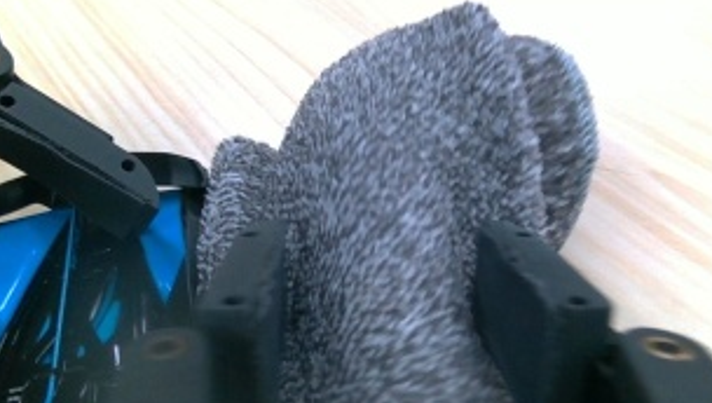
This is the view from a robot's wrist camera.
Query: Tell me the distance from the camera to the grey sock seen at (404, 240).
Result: From the viewpoint of this photo, the grey sock seen at (404, 240) is 9.4 cm away.
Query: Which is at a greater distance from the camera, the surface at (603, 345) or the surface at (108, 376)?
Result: Checking the surface at (603, 345) against the surface at (108, 376), the farther from the camera turns out to be the surface at (108, 376).
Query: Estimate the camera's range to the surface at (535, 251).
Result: From the look of it, the surface at (535, 251) is 8.4 cm from the camera.
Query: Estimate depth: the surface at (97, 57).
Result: The distance between the lens and the surface at (97, 57) is 21.4 cm.
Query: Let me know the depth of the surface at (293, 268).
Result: The surface at (293, 268) lies at roughly 10.0 cm from the camera.
